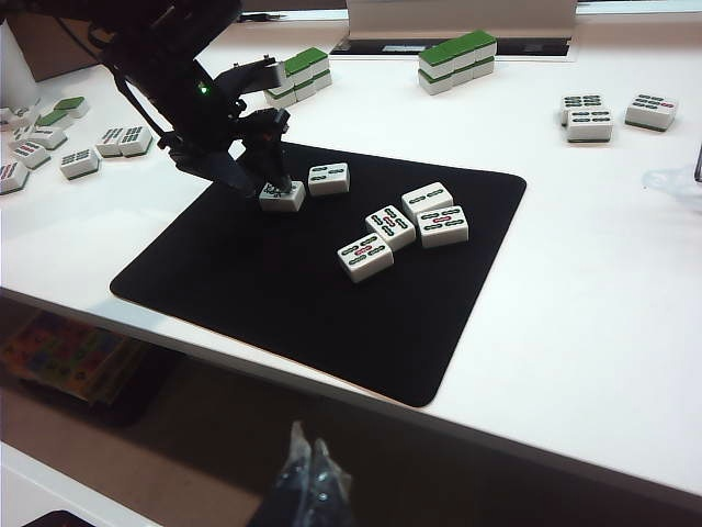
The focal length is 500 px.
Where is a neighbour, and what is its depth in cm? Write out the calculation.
Position in the image: (328, 177)
Opposite edges: (308, 182), (349, 177)
Span in pixels = sqrt((349 - 308)^2 + (182 - 177)^2) = 41 px
Real span: about 4.7 cm
Distance = focal length * real span / span in pixels = 500 * 4.7 / 41 = 57.3 cm
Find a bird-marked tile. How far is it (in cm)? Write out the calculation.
Position in the image: (282, 194)
Opposite edges: (259, 197), (304, 197)
Span in pixels = 304 - 259 = 45 px
Real span: about 5.0 cm
Distance = focal length * real span / span in pixels = 500 * 5.0 / 45 = 55.6 cm
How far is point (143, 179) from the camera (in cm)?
66.9
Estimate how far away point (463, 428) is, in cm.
36.1
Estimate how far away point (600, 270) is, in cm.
43.4
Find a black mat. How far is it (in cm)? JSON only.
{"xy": [328, 287], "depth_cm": 47.3}
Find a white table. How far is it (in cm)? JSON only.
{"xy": [593, 329], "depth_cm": 39.4}
